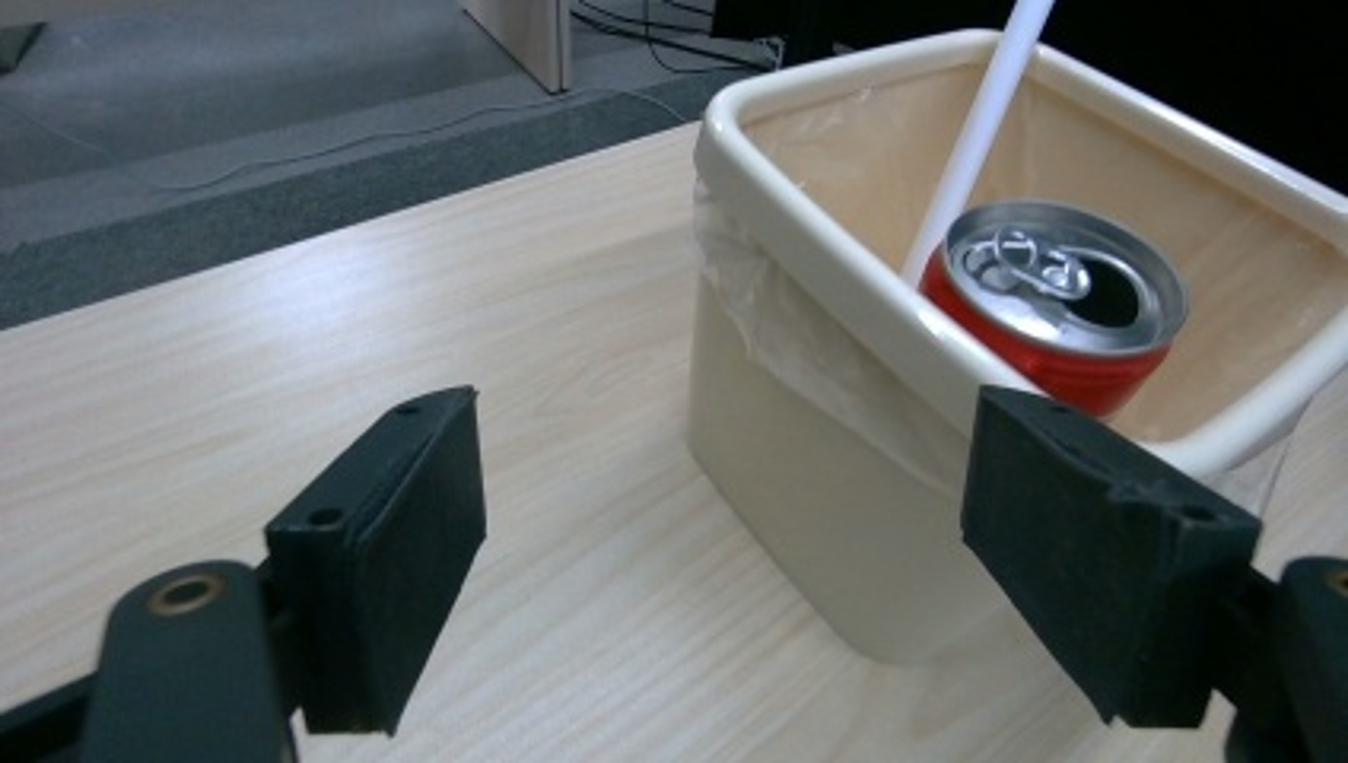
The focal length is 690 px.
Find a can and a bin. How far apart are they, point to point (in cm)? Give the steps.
Can: pixel (1060, 309), depth: about 15.6 cm
Bin: pixel (828, 478), depth: about 21.6 cm
Difference across the image: about 6.1 cm
Depth difference = 21.6 - 15.6 = 6.0 cm
Total distance = sqrt(difference across the image^2 + depth difference^2) = sqrt(6.1^2 + 6.0^2) = 8.6 cm
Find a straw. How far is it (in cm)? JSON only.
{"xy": [990, 119], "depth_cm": 23.9}
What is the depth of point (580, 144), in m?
1.59
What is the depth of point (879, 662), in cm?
25.4
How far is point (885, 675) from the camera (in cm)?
25.2
